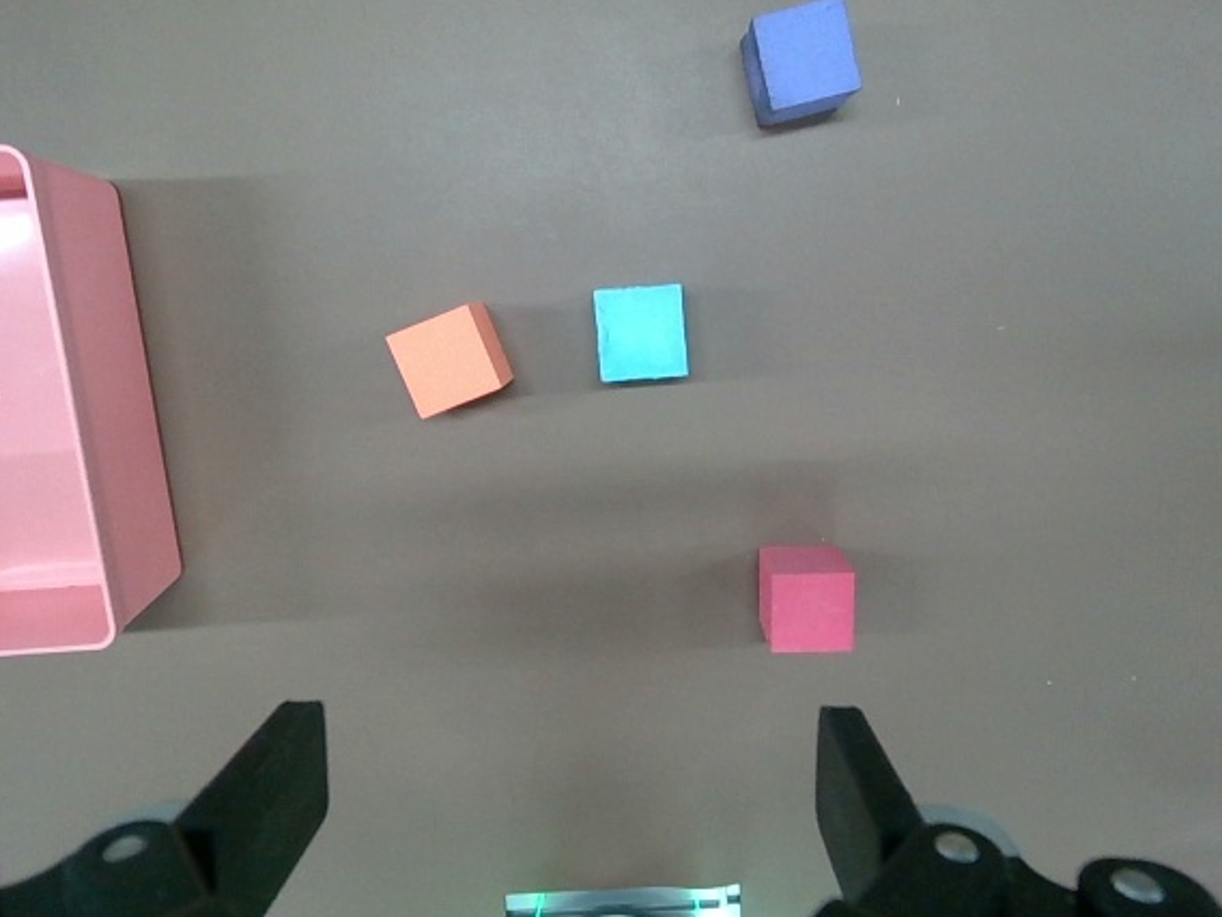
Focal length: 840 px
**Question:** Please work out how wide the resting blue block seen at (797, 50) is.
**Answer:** about 67mm

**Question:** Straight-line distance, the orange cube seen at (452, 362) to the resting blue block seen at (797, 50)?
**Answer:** about 298mm

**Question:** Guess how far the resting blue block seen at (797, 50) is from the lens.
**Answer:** about 525mm

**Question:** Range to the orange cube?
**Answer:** about 555mm

